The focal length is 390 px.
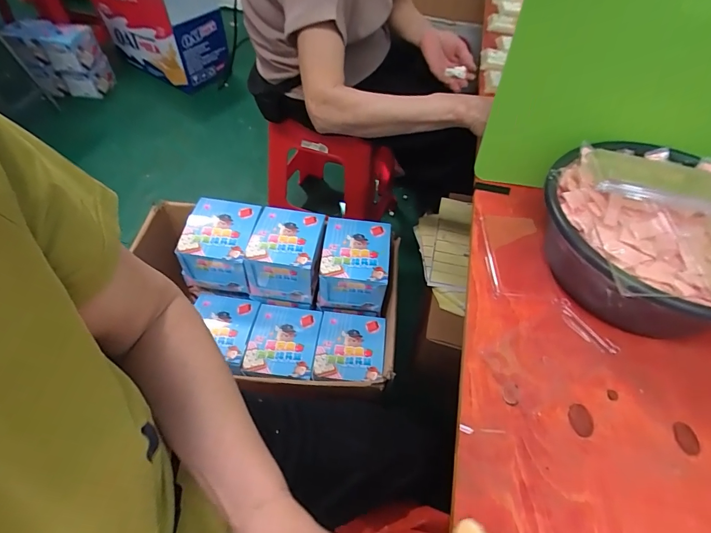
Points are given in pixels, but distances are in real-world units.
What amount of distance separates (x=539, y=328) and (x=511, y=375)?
77 mm

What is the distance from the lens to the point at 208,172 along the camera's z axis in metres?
1.895

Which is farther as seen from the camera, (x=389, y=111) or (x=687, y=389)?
(x=389, y=111)

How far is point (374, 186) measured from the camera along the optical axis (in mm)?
1441

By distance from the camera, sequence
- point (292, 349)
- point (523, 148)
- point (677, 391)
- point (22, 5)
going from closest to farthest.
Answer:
point (677, 391), point (523, 148), point (292, 349), point (22, 5)

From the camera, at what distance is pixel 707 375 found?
42.1 cm

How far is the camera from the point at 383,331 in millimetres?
879

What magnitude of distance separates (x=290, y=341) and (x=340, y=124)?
0.457m

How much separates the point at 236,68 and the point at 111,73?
660 millimetres

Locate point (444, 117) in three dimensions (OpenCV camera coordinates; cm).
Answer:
(13.2, -22.1, 58.4)

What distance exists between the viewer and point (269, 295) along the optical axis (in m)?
0.894

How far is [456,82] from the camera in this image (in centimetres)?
78.4

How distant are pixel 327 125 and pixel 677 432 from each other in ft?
2.006

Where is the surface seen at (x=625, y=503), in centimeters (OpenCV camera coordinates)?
(23.6, 20.7, 34.3)

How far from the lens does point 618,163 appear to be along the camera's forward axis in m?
0.470

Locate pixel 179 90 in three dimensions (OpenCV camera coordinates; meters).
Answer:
(-0.840, -0.842, 1.873)

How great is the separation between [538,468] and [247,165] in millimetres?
1598

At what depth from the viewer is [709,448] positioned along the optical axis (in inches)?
14.85

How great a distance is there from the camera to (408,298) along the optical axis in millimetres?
1332

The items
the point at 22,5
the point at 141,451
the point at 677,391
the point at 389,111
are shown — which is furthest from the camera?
the point at 22,5

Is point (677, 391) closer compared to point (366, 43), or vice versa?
point (677, 391)

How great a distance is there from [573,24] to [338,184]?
3.603 ft

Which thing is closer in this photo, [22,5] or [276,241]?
[276,241]
